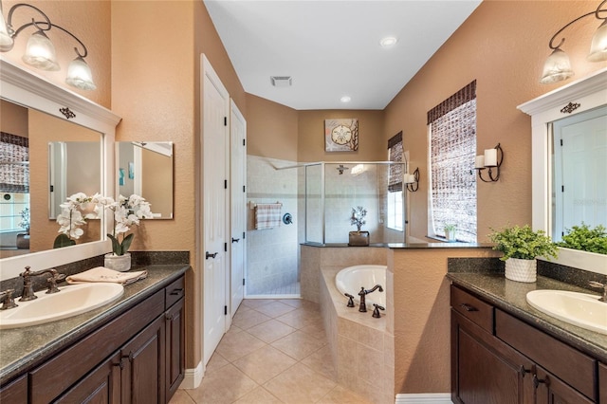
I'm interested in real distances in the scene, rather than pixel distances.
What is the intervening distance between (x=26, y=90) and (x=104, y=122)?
50cm

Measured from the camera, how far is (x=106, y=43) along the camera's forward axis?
1.87m

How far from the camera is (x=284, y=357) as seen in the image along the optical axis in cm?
226

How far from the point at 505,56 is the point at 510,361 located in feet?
6.45

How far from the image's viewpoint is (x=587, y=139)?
1378 mm

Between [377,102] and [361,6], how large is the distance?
2213 mm

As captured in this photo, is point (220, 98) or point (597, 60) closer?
point (597, 60)

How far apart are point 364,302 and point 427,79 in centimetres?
257

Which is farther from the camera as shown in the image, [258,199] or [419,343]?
[258,199]

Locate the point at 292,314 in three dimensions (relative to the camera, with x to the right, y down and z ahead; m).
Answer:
(-0.13, 1.37, 3.14)

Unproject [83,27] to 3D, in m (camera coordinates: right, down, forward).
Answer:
(-1.46, -1.16, 1.71)

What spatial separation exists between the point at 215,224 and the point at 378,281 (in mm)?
2053

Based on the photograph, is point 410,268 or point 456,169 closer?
point 410,268

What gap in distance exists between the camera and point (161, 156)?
1894 millimetres

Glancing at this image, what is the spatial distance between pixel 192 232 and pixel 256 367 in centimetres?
125

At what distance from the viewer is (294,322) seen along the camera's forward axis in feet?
9.53

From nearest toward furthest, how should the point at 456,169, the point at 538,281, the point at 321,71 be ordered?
the point at 538,281 < the point at 456,169 < the point at 321,71

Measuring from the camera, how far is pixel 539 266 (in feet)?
5.20

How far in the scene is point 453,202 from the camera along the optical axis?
2.53 meters

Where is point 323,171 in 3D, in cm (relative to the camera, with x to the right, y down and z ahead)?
(31, -47, 393)

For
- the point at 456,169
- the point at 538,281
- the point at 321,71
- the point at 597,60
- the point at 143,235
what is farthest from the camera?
the point at 321,71

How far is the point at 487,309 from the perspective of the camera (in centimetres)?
134

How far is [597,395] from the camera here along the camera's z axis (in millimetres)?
850
